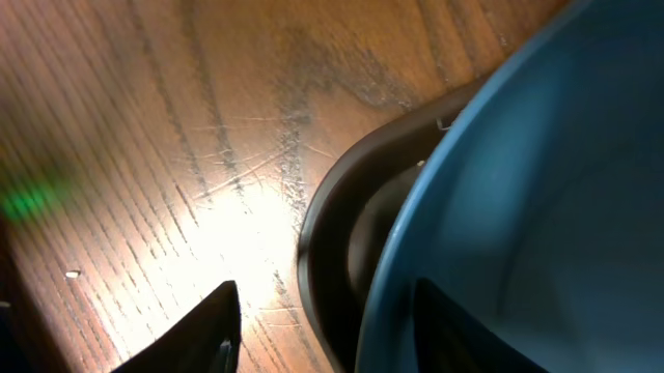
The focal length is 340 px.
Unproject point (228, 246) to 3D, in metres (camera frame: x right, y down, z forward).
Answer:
(-0.038, 0.023, 0.127)

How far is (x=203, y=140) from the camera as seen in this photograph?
12.4cm

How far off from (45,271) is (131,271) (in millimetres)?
42

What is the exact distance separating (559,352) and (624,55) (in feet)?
0.306

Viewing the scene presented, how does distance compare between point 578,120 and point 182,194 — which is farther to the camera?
point 182,194

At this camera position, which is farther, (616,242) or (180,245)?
(180,245)

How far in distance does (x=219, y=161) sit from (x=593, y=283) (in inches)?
5.19

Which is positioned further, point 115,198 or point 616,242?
point 115,198

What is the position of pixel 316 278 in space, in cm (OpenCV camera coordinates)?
(-0.4, 3.3, 11.7)

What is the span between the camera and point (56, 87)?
13.1cm

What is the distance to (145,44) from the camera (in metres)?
0.123

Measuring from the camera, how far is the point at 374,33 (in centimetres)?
11.0

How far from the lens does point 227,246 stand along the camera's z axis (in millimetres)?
127

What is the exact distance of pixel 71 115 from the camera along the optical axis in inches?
5.16

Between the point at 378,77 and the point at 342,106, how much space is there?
0.015 metres

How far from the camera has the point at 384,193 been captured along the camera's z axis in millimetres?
112

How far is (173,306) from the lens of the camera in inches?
5.28

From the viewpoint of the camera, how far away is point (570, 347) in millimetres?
109

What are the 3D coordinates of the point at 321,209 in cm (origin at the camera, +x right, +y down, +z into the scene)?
(-0.3, 0.8, 11.4)

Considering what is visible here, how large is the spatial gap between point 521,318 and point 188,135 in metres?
0.132

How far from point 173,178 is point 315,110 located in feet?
0.198
